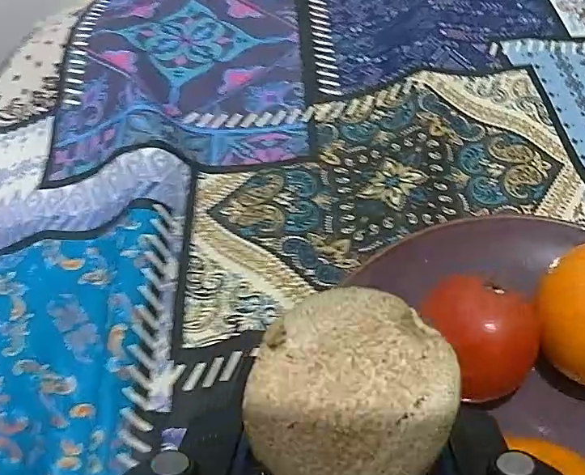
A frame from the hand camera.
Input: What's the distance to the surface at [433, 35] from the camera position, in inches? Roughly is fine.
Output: 13 in.
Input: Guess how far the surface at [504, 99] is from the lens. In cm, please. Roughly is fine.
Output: 29 cm.
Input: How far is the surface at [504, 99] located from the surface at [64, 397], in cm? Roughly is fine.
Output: 31 cm.
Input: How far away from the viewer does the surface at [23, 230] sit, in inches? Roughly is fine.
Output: 11 in.
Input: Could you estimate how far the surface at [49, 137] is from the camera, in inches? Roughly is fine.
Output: 13 in.
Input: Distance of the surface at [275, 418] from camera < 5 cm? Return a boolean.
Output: False
